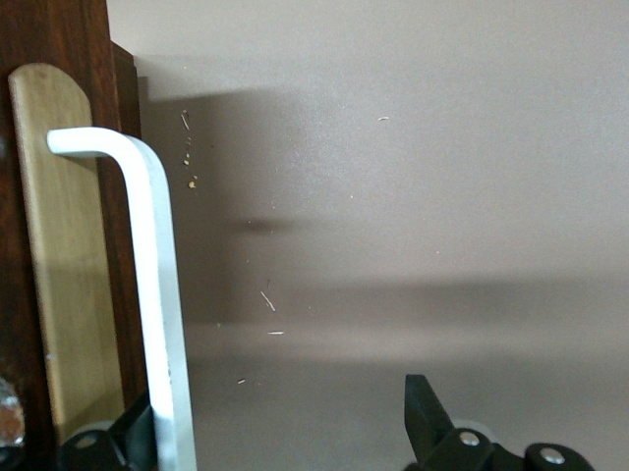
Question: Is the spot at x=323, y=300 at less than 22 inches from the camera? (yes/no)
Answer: yes

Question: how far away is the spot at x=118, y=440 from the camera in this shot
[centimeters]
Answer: ~11.0 centimeters

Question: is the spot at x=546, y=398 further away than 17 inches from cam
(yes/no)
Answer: no

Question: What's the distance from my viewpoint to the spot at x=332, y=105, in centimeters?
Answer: ~25.6 centimeters

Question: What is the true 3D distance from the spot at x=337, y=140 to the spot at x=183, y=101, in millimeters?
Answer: ~115 millimeters

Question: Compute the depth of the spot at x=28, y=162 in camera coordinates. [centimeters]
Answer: ~12.1 centimeters

